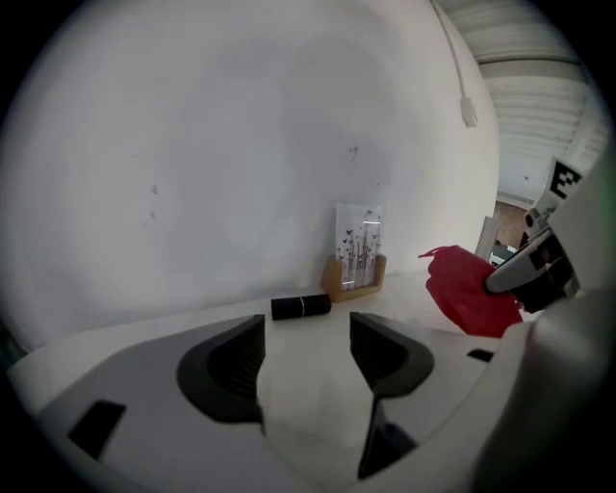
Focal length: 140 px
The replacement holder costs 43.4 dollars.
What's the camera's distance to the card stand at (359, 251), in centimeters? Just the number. 21.1
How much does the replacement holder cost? The replacement holder costs 43.4 dollars.
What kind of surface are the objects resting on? A white tabletop
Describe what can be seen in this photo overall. A wrist-mounted or hand-held camera looks past two dark gripper jaws at a white surface against a pale wall. A black cylinder lies near a clear panel with a dark plant-like pattern in a light brown holder. On the right, another gripper appears to hold a red, cloth-like item.
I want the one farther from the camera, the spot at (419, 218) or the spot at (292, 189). spot at (419, 218)
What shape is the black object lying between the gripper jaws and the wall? It is shaped like a short cylinder.
